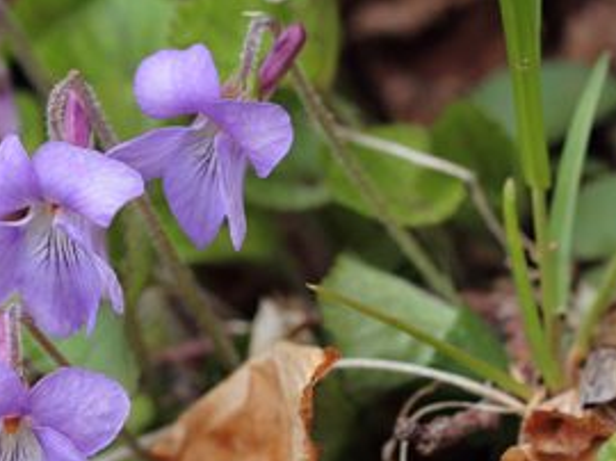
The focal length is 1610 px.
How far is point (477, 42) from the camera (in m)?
0.190
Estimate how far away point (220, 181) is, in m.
0.119
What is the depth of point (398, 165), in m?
0.149
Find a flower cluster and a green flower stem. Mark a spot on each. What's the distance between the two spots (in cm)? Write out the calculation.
Flower cluster: at (74, 279), depth ≈ 11.7 cm
Green flower stem: at (160, 236), depth ≈ 12.8 cm
Gap across the image ≈ 0.8 cm
Depth gap = 12.8 - 11.7 = 1.1 cm
Distance = √(gap across the image² + depth gap²) = √(0.8² + 1.1²) = 1.4 cm
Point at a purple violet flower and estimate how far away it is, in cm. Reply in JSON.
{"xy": [12, 448], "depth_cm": 11.8}
